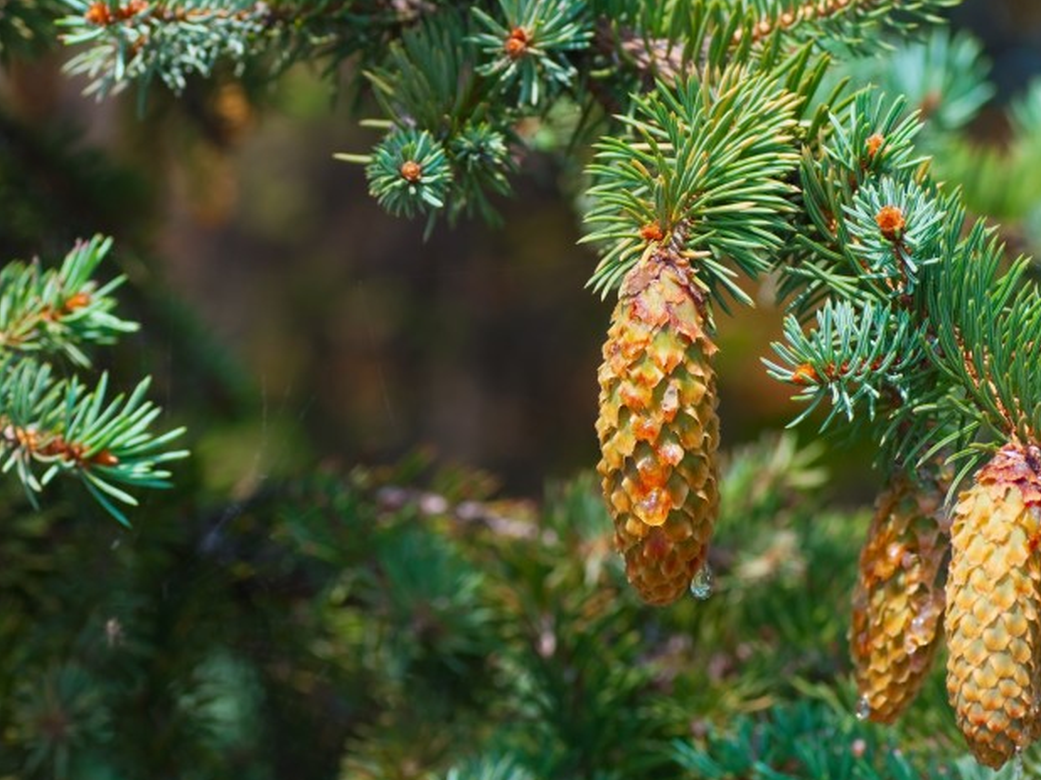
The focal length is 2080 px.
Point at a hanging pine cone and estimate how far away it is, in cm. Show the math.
Pixel: (659, 427)
Edges: (656, 245), (662, 602)
Size in the image = sqrt((662 - 656)**2 + (602 - 245)**2) = 357 px
Real size ~ 7.9 cm
Depth = focal length * real size / size in the image = 2080 * 7.9 / 357 = 46.0 cm
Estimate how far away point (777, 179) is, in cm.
51.0
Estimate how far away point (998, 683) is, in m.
0.448
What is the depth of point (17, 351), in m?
0.557
